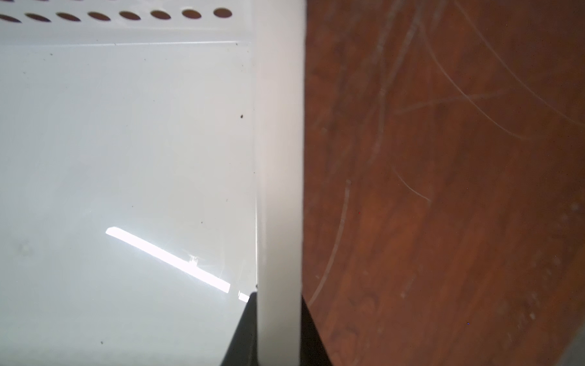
whats closer to the camera the spot at (440, 127) or the spot at (136, 74)
Answer:
The spot at (136, 74) is nearer the lens.
Looking at this photo, is the spot at (479, 221) farther from the camera than the spot at (428, 96)?
Answer:
yes
Depth to the spot at (217, 349), please. Measure in cm. Roughly is fine.
Answer:
Approximately 16 centimeters.
Range to the spot at (495, 49) in cm? Roughly is fine.
Answer:
15 centimeters or so.
what is distance of the spot at (373, 299) to the camera
Measure in cm. Roughly is fine.
Answer:
It's about 18 centimeters away.
